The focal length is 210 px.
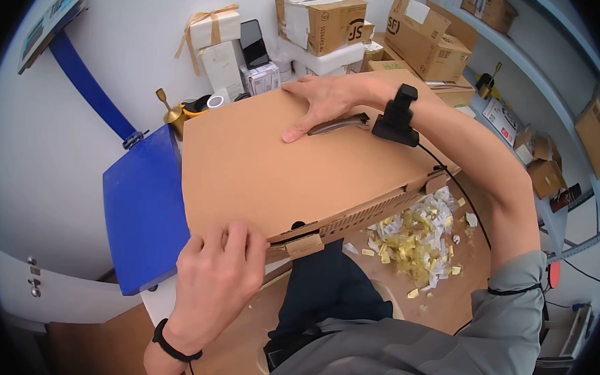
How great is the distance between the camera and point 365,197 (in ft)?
0.886

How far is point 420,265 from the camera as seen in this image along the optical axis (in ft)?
3.406

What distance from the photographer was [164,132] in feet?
1.654

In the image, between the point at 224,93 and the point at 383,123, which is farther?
the point at 224,93

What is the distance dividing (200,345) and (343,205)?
24.7 cm

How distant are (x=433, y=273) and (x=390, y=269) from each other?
0.898 ft

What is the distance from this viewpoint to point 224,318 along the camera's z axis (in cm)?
16.7

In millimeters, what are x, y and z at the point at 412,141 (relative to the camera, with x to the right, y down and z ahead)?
(161, -65, 266)

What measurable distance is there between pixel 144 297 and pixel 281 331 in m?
0.405

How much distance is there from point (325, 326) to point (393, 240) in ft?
2.476

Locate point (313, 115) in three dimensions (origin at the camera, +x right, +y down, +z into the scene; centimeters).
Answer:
(1.8, -10.1, 28.6)

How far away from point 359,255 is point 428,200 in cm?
54.2

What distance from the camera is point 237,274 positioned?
0.164 meters

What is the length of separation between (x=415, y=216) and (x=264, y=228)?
1095 millimetres

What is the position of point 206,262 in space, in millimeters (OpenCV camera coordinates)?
(-80, 64, 160)

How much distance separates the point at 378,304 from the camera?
543mm

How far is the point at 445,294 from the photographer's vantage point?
96.9 centimetres

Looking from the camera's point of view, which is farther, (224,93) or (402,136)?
(224,93)

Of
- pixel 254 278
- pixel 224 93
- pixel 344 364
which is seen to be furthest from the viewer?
pixel 224 93

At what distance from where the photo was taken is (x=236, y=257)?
17.5 centimetres

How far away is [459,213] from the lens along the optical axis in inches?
45.85

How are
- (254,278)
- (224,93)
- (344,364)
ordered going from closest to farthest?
(254,278), (344,364), (224,93)

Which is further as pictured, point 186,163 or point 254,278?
point 186,163
